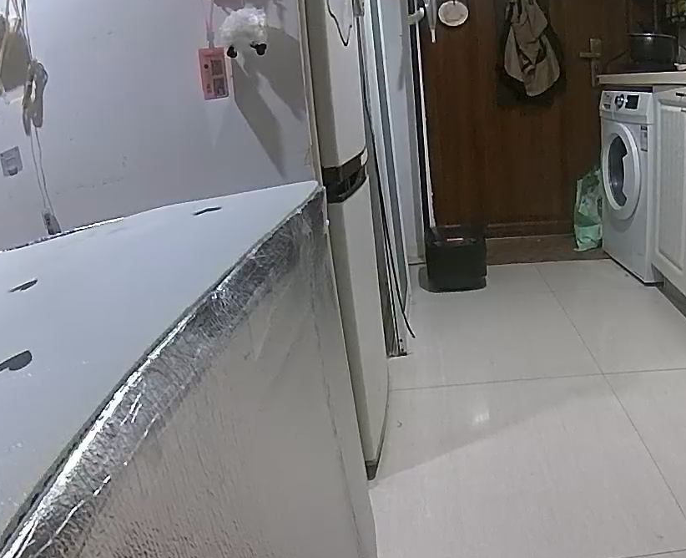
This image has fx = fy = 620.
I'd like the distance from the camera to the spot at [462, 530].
115.2 centimeters
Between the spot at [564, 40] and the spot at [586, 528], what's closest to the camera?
The spot at [586, 528]
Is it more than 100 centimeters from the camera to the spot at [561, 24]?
Yes
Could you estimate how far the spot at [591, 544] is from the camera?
104.4 centimeters
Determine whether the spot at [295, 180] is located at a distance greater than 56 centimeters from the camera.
Yes
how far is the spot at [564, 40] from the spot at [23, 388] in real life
320.7 centimeters
